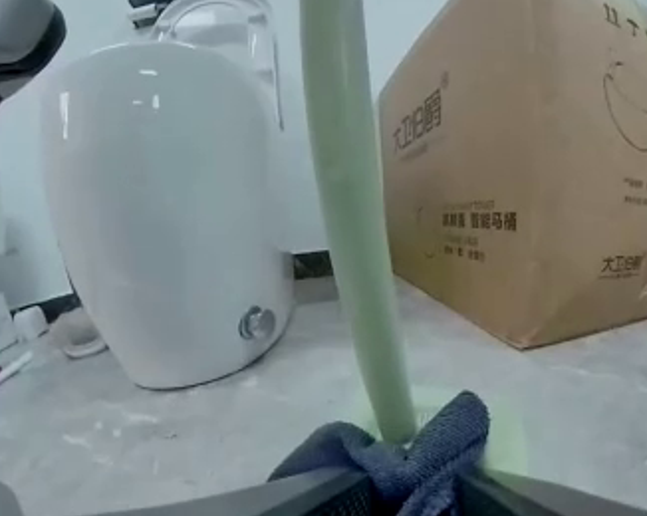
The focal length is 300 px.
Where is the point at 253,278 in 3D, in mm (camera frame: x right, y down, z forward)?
(-105, 29, 462)

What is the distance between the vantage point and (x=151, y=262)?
0.36 meters

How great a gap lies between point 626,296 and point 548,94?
357 mm

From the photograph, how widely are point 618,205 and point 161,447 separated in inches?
26.30

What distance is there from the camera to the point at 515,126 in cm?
35.2

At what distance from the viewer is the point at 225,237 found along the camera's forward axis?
0.41 m

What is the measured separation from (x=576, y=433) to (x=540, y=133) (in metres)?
0.36

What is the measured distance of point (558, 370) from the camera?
11.21 inches

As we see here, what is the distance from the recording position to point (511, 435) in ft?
0.67

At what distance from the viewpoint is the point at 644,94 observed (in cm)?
28.1

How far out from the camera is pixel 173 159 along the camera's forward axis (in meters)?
0.35

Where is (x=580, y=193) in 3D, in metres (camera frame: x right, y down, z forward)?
(0.328, -0.104, 0.307)

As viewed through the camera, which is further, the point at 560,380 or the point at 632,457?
the point at 560,380

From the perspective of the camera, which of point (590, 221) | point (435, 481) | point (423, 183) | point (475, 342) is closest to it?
point (435, 481)

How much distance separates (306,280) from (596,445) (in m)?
1.01

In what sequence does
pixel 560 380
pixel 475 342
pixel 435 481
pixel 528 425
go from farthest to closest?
pixel 475 342, pixel 560 380, pixel 528 425, pixel 435 481

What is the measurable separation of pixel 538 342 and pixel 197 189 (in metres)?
0.51

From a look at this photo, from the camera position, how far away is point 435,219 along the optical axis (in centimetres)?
63.2

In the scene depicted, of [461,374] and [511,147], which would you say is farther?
[511,147]

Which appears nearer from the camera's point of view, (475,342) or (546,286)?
(546,286)

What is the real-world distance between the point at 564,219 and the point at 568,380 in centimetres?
21.4

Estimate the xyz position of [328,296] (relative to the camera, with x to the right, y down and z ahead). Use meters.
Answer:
(0.012, 0.105, 0.831)

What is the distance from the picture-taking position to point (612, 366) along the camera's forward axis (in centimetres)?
25.7
